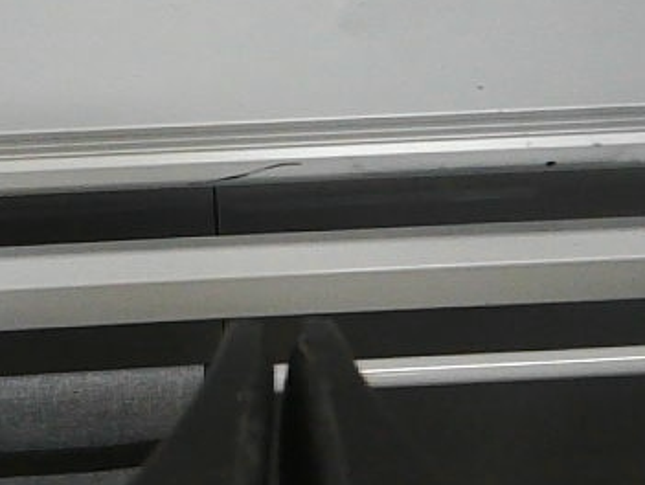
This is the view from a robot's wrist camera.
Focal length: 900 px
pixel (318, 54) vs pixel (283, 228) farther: pixel (283, 228)
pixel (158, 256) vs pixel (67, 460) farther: pixel (67, 460)
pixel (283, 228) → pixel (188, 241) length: 0.031m
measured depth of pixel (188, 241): 0.288m
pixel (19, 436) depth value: 0.327m
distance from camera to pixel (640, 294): 0.310m
